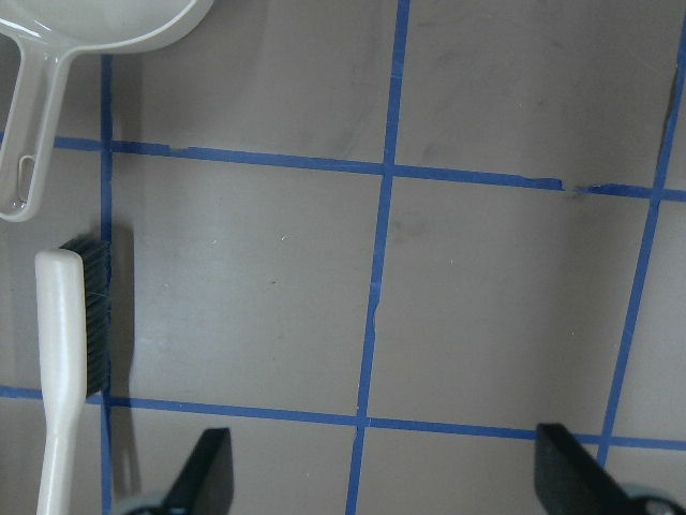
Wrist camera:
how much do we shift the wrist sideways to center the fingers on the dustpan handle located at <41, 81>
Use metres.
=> Left 0.227 metres.
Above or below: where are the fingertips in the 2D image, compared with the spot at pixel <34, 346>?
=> Below.
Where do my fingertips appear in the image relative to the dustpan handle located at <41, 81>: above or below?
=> Below.
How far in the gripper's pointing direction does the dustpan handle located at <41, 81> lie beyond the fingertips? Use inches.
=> 8.0 inches.
